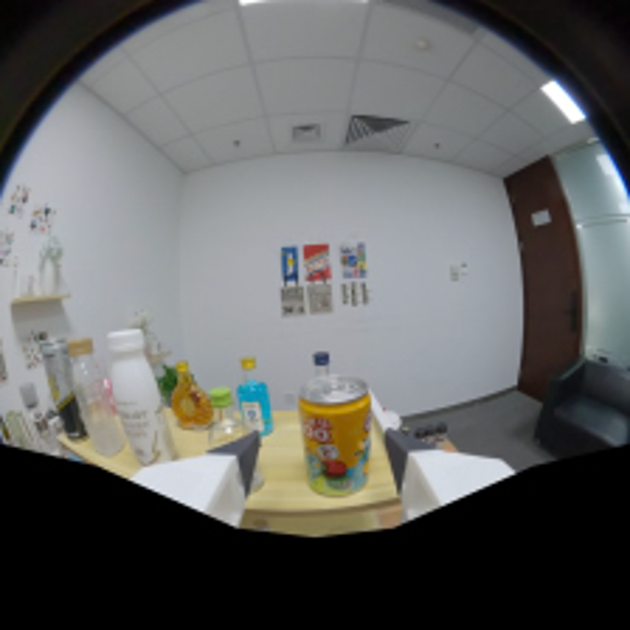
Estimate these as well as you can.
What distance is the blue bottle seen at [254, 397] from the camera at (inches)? around 10 in
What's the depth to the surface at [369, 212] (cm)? around 194 cm
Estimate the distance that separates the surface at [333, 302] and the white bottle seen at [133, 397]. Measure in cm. around 186 cm
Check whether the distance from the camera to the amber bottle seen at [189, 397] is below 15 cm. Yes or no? no
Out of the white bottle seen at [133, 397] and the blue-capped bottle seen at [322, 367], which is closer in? the white bottle
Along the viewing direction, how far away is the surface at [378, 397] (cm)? around 206 cm
